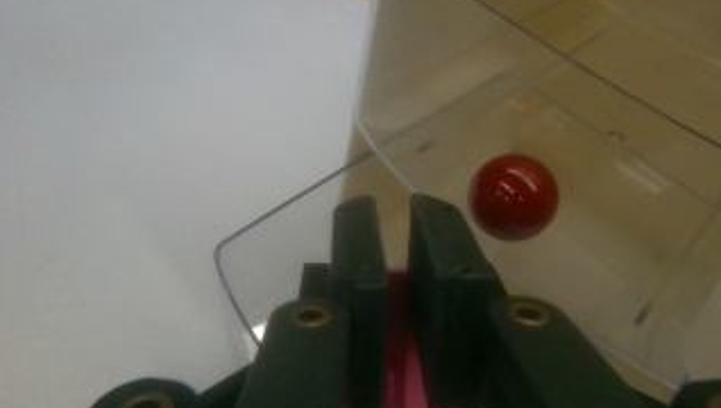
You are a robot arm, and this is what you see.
Question: Which one is less deep in the scene, the surface at (450, 395) or the red knob at (513, 198)?
1) the surface at (450, 395)
2) the red knob at (513, 198)
Answer: 1

Question: From where the camera is, is the surface at (406, 298) the more distant one compared to the surface at (85, 397)?
1) No
2) Yes
Answer: 1

Question: Estimate how far the surface at (450, 395) lies from the red knob at (513, 198) in the physical scene.
1) 0.9 cm
2) 1.9 cm
3) 8.4 cm
4) 4.0 cm
Answer: 4

Question: Depth-wise, which is further back, the surface at (155, 375) or the surface at (357, 218)?
1) the surface at (155, 375)
2) the surface at (357, 218)
Answer: 1

Question: farther from camera: the surface at (268, 89) or the surface at (719, 103)?
1) the surface at (719, 103)
2) the surface at (268, 89)
Answer: 2

